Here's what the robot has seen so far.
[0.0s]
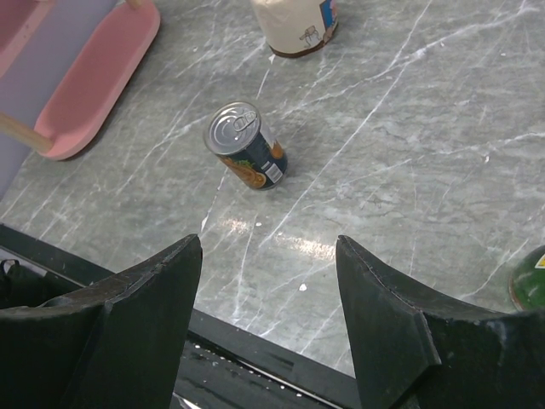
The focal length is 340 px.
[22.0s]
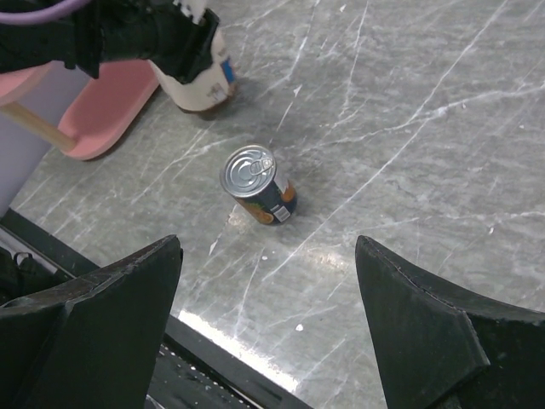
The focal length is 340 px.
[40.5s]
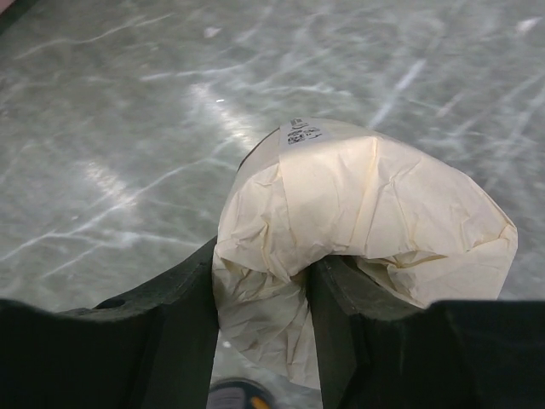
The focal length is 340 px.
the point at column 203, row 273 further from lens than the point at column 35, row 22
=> Nope
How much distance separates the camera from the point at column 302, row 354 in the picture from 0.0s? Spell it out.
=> Three hundred eighty-one millimetres
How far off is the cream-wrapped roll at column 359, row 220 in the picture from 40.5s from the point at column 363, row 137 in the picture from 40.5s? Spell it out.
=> Thirty millimetres
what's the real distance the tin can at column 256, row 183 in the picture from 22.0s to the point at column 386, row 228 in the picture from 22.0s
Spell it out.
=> One hundred eighty-three millimetres
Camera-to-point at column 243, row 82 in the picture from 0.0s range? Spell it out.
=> Five hundred sixty-six millimetres
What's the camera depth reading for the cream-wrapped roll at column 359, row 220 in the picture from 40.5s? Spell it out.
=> One hundred nine millimetres
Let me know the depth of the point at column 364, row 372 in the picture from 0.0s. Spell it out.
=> Ninety-eight millimetres
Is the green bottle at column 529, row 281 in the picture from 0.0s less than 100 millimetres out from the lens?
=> Nope
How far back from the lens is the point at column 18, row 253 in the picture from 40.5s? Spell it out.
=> Two hundred seventy-seven millimetres
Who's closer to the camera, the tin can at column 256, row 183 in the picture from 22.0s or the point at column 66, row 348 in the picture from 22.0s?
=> The point at column 66, row 348 in the picture from 22.0s
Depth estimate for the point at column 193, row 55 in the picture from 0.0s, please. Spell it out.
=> Six hundred forty millimetres
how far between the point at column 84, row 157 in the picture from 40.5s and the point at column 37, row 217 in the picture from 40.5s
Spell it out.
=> Sixty-five millimetres
